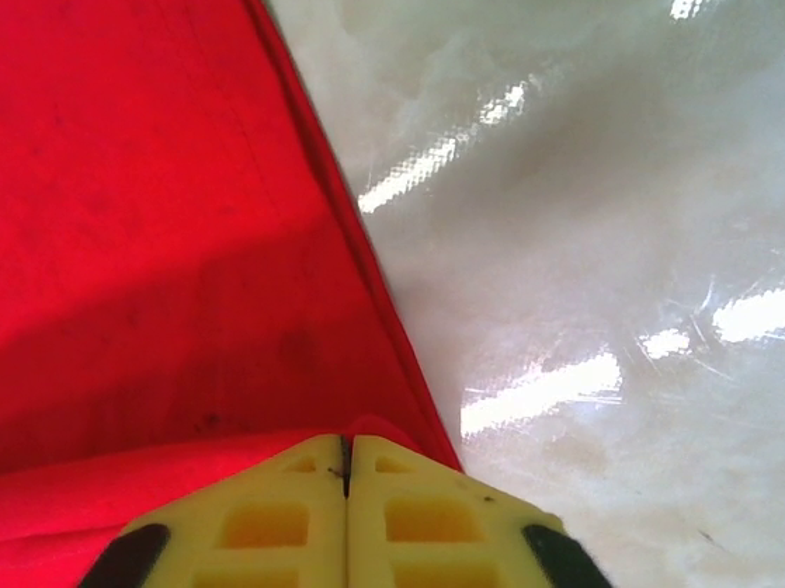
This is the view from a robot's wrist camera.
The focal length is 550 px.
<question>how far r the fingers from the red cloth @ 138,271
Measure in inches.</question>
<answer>Around 3.8 inches, I'd say.</answer>
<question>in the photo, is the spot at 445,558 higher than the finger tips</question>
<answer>No.</answer>
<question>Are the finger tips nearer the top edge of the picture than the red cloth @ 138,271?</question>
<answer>No.</answer>
